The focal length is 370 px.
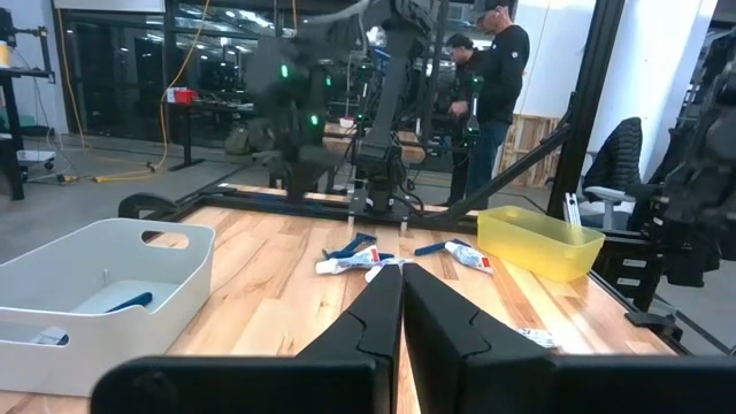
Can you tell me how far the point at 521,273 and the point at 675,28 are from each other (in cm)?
382.3

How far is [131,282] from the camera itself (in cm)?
45.9

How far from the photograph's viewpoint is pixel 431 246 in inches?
26.03

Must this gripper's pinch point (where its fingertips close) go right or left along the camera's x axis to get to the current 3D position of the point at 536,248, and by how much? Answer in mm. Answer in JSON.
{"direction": "right", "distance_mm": 264}

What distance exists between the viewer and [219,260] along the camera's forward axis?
54.7 centimetres

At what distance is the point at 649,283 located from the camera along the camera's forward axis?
755 millimetres

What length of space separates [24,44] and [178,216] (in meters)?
4.12

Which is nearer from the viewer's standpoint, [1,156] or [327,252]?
[327,252]

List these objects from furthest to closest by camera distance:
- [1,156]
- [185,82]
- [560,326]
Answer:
[185,82] > [1,156] > [560,326]

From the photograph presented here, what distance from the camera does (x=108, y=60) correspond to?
3.86 m

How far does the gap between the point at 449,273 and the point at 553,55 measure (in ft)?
12.29

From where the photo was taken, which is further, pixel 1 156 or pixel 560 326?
pixel 1 156

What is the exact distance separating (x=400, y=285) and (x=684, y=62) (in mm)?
4319

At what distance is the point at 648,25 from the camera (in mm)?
3168

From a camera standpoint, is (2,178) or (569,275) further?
(2,178)

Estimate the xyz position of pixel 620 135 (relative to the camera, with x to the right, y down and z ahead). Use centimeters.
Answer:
(166.2, -50.5, 245.8)

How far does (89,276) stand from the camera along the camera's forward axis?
0.41 m

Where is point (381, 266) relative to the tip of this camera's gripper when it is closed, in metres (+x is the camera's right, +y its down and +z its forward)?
(0.005, 0.063, 0.446)

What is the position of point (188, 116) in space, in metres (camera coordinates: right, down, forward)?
(-1.945, -1.002, 3.937)

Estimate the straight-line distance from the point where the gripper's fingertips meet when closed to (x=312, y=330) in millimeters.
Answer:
330

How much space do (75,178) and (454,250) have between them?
393.3 cm

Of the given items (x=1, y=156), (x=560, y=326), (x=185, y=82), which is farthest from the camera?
(x=185, y=82)

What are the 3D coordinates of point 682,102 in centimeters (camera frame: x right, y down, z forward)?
(275.5, -95.6, 325.6)

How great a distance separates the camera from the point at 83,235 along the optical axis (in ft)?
1.32

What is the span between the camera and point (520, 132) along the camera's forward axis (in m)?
3.72

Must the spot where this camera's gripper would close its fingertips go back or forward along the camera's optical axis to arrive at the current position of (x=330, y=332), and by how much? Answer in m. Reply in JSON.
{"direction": "back", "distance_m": 0.044}
